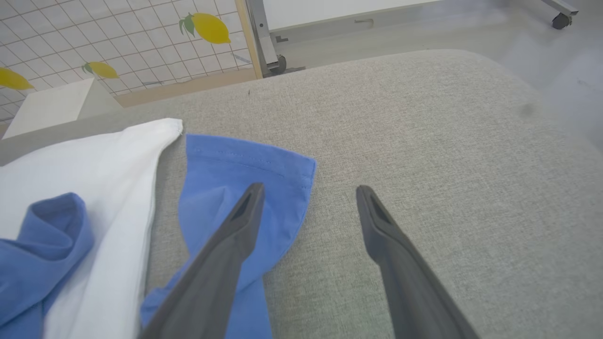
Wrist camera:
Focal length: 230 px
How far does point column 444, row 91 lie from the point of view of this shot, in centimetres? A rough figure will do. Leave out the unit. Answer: 23
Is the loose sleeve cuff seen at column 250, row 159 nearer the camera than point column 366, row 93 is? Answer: Yes.
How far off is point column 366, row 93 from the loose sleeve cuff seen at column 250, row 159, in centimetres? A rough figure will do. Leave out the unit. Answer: 14
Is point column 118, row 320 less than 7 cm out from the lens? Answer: No.
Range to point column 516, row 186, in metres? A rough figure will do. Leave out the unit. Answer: 0.17
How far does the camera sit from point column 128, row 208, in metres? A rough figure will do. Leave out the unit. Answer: 0.16
